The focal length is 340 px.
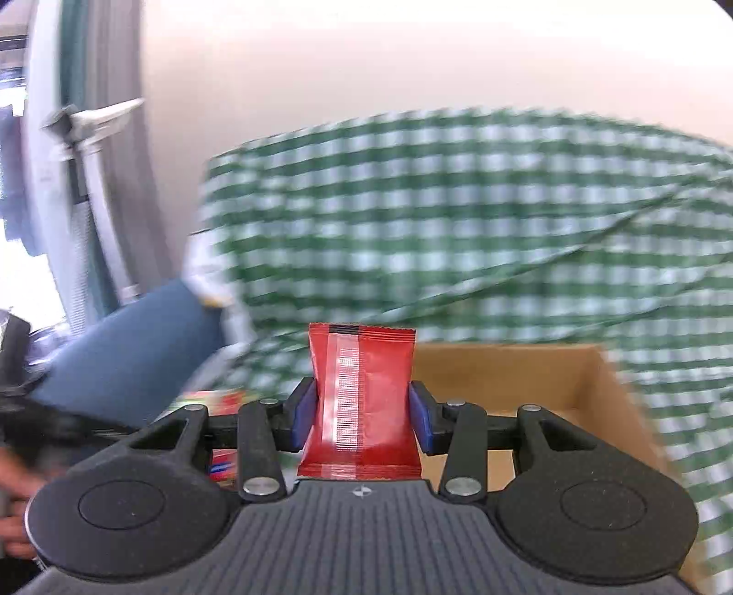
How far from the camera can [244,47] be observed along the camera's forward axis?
660 mm

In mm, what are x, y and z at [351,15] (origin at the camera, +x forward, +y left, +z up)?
(572, 29, 672)

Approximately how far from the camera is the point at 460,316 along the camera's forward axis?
1.943ft

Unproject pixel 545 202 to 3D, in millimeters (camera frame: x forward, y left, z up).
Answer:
(515, -316, 184)

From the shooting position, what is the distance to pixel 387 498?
54 mm

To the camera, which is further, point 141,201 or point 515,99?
point 141,201

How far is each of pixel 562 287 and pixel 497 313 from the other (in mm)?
131

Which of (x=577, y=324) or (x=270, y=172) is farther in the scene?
(x=270, y=172)

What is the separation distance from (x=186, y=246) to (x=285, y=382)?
0.66 meters

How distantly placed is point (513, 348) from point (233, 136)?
82.3cm

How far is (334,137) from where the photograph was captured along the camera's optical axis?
61.1 cm

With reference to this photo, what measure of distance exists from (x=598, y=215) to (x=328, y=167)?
0.51 m

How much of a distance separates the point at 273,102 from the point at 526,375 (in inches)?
31.16

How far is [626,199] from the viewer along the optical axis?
1.506 ft

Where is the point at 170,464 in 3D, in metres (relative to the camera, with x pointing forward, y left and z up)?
(0.056, 0.039, -0.032)

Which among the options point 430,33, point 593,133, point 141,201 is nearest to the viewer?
point 593,133

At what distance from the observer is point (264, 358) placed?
2.017 feet

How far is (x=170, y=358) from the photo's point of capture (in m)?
0.49

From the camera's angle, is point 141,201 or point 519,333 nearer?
point 519,333

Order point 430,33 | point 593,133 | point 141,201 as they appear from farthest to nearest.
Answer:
1. point 141,201
2. point 430,33
3. point 593,133

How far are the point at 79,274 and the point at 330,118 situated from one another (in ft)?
2.51

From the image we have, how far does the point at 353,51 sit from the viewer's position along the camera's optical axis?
0.61 m

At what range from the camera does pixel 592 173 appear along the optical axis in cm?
48.0
